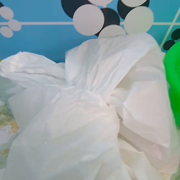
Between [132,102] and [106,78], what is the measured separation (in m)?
0.033

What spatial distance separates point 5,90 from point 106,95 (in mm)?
233

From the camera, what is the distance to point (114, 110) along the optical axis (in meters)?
0.157

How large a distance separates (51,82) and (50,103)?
56 mm

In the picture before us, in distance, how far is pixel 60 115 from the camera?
148 millimetres

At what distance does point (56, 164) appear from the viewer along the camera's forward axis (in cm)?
13.1

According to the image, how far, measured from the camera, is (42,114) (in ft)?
0.499

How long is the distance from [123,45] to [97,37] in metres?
0.166

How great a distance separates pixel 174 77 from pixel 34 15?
242 millimetres

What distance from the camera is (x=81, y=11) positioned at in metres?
0.323

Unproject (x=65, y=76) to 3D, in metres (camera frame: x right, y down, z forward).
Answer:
(-0.025, -0.013, 0.202)

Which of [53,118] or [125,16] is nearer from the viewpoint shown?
[53,118]

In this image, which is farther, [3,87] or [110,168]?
[3,87]

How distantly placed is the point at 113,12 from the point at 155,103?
0.217 m

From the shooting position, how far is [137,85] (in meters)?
0.161

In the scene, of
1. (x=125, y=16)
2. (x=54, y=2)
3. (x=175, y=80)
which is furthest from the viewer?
(x=125, y=16)

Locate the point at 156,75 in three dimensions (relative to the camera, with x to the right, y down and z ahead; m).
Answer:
(0.064, -0.013, 0.173)

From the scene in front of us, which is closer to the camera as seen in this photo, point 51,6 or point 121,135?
point 121,135

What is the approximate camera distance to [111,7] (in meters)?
0.320

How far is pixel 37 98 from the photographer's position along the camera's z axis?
0.173 meters

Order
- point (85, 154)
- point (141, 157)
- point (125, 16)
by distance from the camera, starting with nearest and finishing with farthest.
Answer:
1. point (85, 154)
2. point (141, 157)
3. point (125, 16)

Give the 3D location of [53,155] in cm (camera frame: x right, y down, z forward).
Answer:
(-2.6, 4.5, 13.3)

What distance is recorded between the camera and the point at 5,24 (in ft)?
1.092
